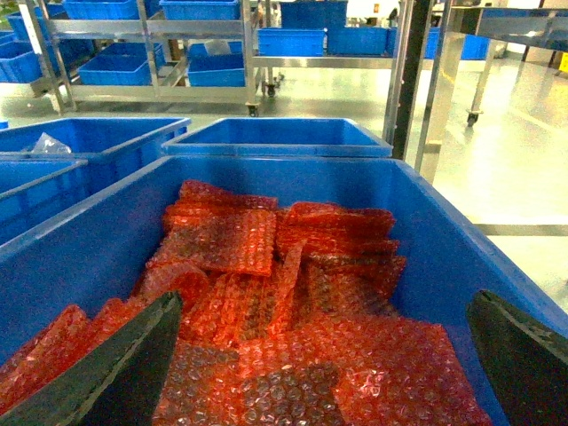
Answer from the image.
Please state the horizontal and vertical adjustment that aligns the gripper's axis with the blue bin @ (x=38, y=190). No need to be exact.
30 centimeters left and 11 centimeters down
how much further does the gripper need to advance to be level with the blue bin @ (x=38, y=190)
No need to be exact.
about 29 centimeters
